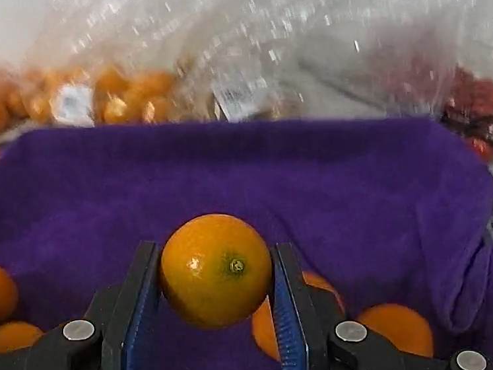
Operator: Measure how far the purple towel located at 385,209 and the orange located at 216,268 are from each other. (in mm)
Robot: 182 millimetres
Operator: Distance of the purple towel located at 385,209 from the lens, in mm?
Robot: 245 millimetres
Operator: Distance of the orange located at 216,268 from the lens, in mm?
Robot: 99 millimetres
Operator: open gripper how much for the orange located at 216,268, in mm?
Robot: 30 millimetres
